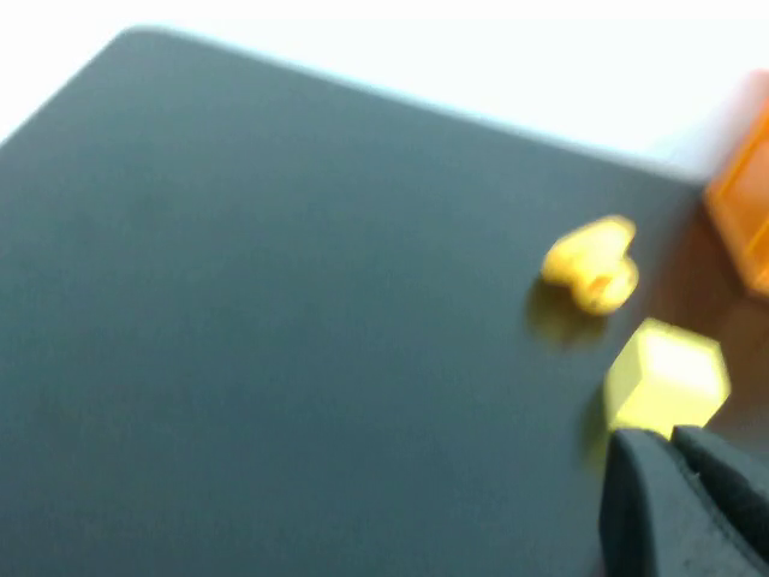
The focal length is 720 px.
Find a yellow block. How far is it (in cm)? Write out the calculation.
Pixel: (668, 378)
Edges: (611, 367), (721, 403)
Apparent size = √((721 − 611)² + (403 − 367)²) = 116 px
Real size ≈ 5.5 cm
Depth = focal length × real size ÷ apparent size = 720 × 5.5 ÷ 116 = 34.1 cm
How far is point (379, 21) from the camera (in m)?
0.561
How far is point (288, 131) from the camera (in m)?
0.483
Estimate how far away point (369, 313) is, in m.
0.356
